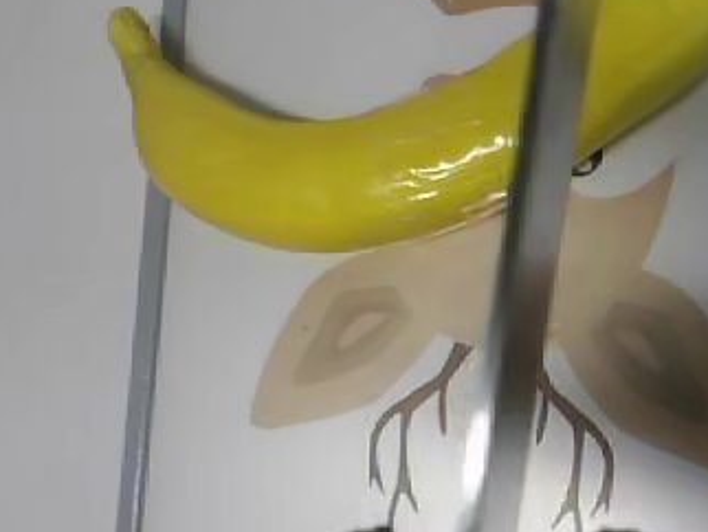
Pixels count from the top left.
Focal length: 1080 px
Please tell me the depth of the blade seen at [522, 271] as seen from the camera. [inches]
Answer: Its depth is about 12 inches.
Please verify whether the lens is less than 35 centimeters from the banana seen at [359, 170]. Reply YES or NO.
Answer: YES
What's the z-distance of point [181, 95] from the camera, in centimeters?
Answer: About 30 centimeters from the camera.
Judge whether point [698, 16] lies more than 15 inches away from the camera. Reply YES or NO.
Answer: NO
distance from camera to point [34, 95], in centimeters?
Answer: Somewhere near 35 centimeters.
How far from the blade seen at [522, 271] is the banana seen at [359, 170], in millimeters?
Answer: Just about 54 millimeters.
